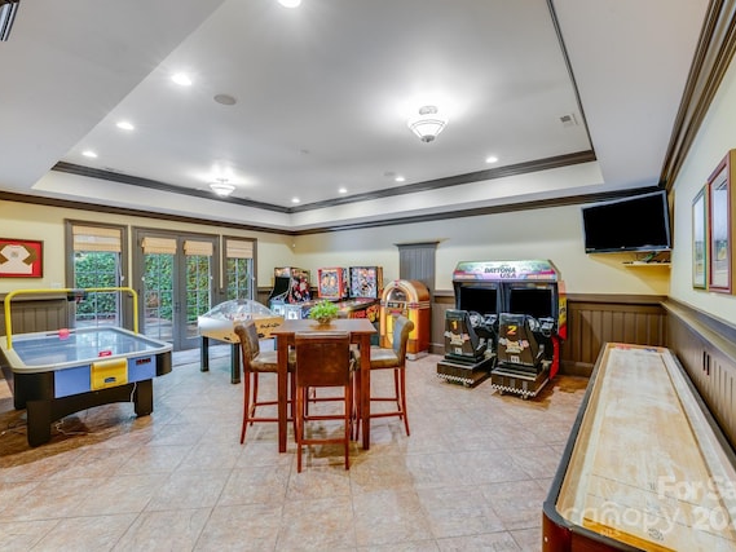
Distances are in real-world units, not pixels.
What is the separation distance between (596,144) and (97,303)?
7.21 m

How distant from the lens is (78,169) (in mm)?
4912

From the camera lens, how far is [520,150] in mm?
4122

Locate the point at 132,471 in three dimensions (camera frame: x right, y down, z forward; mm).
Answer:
(-1772, 1475, 2648)

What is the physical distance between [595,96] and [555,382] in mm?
3776

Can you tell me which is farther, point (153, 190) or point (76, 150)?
point (153, 190)

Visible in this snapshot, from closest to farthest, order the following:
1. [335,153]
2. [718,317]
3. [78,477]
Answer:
[718,317] < [78,477] < [335,153]

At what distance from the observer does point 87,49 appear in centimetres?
187

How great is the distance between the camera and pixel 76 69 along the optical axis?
2.07m

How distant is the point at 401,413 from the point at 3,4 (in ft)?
11.1

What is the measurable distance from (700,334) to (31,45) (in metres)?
4.01

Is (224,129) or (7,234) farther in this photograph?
(7,234)

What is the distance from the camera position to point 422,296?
19.9 feet

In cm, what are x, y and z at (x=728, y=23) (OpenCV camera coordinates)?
(152, -106, 140)

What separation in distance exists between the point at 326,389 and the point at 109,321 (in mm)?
4135

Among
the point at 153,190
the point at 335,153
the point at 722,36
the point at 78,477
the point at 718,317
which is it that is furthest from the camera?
the point at 153,190

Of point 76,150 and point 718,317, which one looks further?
point 76,150

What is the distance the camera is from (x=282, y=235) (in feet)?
28.2

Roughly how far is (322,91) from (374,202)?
141 inches

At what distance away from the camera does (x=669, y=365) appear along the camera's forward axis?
102 inches

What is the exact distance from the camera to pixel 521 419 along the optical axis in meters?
3.45

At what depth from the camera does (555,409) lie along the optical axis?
3.71m

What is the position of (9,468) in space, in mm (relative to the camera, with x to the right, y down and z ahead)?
(-2739, 1477, 2716)
